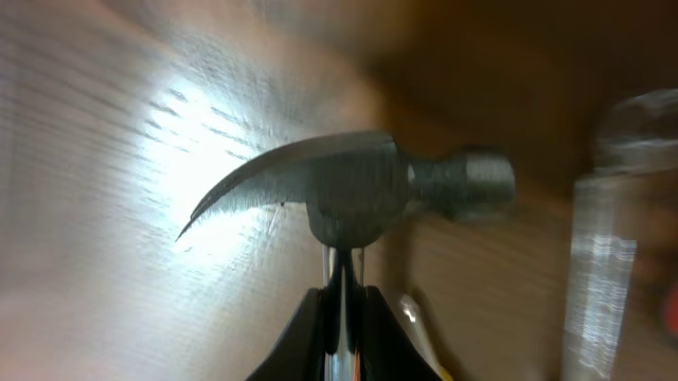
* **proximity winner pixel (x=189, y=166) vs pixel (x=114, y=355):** pixel (x=189, y=166)
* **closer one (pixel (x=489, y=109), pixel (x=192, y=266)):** pixel (x=489, y=109)
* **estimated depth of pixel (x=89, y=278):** 14 cm
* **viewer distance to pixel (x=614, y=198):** 11 cm
